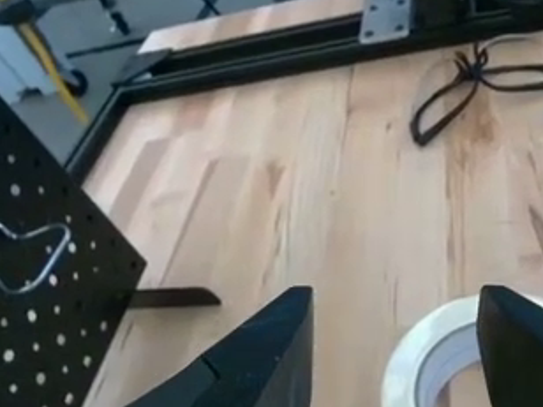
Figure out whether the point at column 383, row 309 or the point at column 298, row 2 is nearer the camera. The point at column 383, row 309
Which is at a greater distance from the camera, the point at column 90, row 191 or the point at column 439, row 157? The point at column 90, row 191
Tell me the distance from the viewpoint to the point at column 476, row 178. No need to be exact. Approx. 16 in
